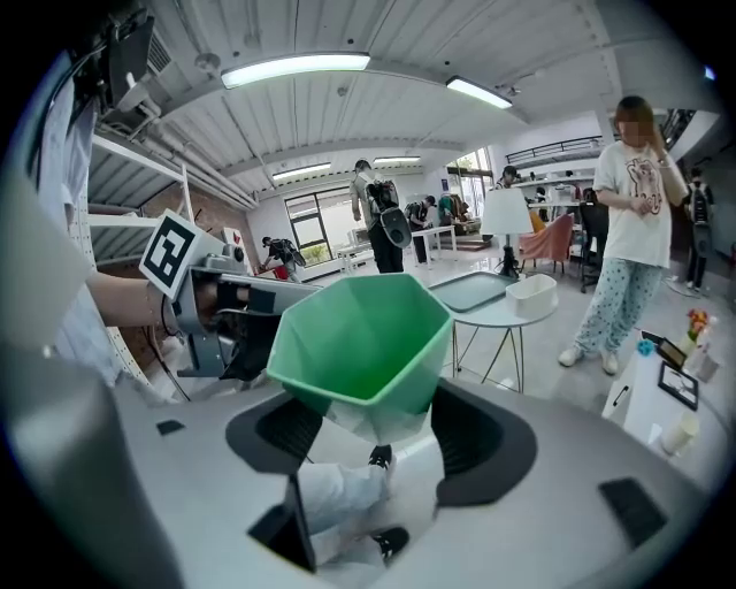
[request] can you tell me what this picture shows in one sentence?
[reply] a fisheye view from a gripper holding an angular container in a bright room, with a small round table, a lamp and several people around, some wearing backpack-like gear.
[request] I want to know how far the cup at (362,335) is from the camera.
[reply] about 104 millimetres
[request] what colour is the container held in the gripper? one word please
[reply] green
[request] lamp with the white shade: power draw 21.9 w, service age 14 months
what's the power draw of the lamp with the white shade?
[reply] the lamp's power draw is 21.9 w.
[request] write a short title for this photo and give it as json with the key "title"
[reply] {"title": "gripper holding a container in a busy workspace"}
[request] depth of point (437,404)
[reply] about 74 millimetres
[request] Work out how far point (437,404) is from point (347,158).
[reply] about 4589 millimetres
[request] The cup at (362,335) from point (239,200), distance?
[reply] about 4665 millimetres
